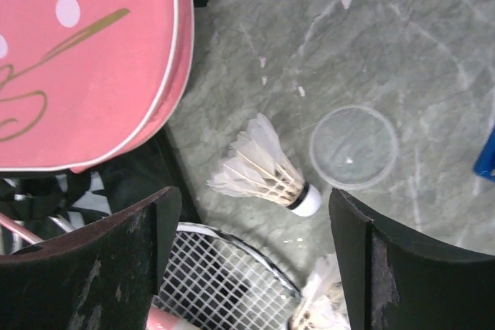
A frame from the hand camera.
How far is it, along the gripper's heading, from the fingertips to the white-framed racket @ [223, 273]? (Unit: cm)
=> 1.7 centimetres
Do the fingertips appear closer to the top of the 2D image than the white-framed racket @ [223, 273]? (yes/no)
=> yes
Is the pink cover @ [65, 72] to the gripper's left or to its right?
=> left
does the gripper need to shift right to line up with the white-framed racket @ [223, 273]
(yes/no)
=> no
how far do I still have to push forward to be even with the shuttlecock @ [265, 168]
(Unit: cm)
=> 5.0 centimetres
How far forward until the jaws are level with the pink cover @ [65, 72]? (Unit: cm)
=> 10.5 centimetres
